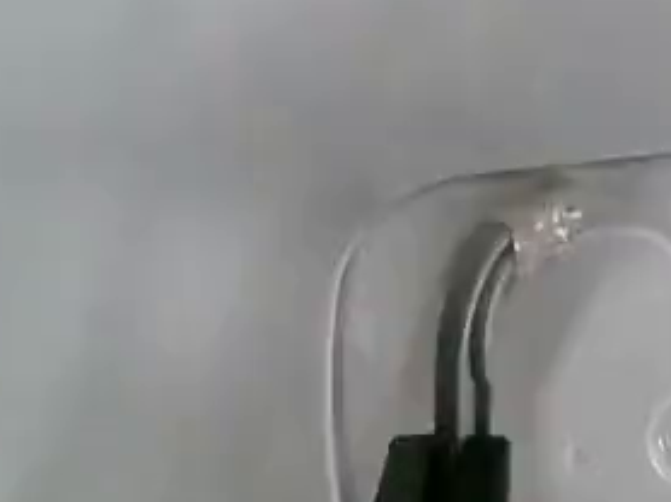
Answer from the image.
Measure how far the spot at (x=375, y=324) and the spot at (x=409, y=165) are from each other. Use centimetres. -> Going straight from the spot at (x=375, y=324) to the spot at (x=409, y=165) covers 3.1 cm.
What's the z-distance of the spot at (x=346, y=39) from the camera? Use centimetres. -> The z-distance from the camera to the spot at (x=346, y=39) is 16.1 cm.
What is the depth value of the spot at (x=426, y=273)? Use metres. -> From where the picture was taken, the spot at (x=426, y=273) is about 0.176 m away.
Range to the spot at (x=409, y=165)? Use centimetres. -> The depth of the spot at (x=409, y=165) is 17.0 cm.
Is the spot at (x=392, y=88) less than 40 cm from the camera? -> yes
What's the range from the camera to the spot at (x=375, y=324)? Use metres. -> The z-distance from the camera to the spot at (x=375, y=324) is 0.179 m.
